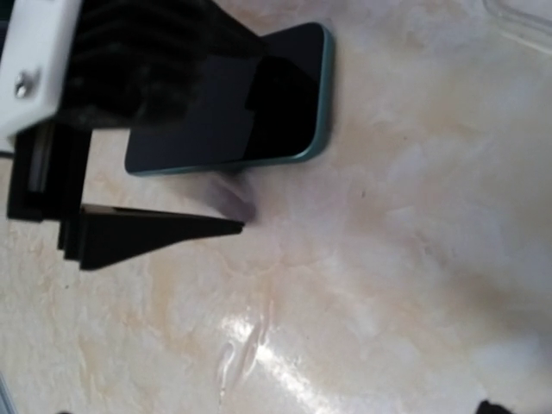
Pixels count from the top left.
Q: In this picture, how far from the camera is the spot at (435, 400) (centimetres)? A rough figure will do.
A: 15
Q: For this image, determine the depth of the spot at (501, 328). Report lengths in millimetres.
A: 142
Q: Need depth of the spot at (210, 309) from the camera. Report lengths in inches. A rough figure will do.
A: 9
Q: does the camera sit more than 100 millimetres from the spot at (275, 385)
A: yes
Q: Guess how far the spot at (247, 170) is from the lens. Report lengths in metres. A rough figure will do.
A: 0.23
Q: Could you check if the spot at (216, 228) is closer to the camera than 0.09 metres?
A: no
